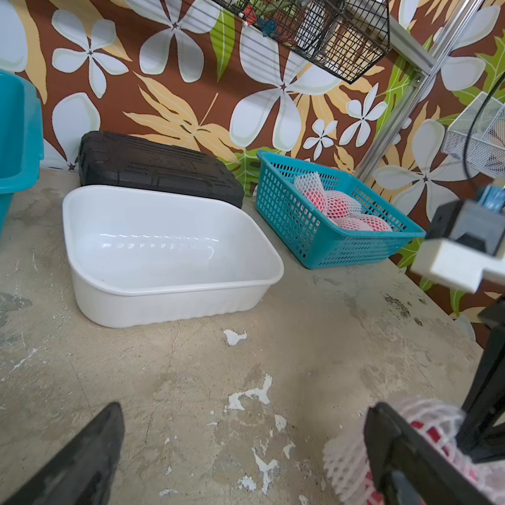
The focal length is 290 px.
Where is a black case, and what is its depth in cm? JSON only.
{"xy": [121, 160], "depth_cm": 39.9}
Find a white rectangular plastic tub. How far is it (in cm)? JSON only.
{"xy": [167, 256], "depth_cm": 39.4}
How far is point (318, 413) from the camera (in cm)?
31.3
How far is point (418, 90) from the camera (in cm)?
72.9
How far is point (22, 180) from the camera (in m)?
0.228
